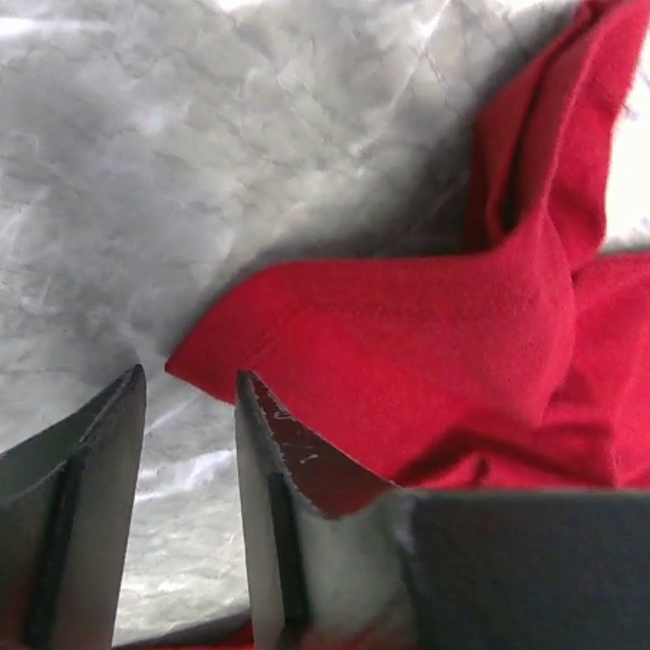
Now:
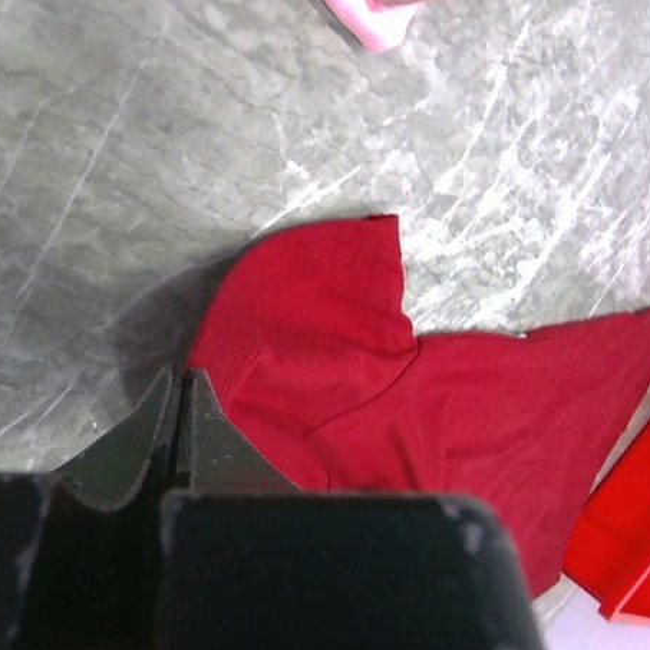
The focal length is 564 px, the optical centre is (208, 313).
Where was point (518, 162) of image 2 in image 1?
out of view
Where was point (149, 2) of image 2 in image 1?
out of view
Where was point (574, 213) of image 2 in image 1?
out of view
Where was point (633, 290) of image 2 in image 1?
out of view
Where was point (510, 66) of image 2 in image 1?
out of view
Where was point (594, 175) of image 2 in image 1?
out of view
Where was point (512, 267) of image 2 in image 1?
out of view
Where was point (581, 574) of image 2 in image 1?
out of view
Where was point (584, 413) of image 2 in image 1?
out of view
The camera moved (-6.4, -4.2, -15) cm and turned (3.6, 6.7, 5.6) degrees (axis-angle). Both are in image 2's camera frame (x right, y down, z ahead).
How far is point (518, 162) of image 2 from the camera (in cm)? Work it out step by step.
In image 1: out of view, so can't triangulate
Depth by eye ~ 30.0 cm
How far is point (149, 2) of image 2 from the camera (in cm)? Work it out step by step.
In image 1: out of view, so can't triangulate
Depth by eye ~ 17.4 cm
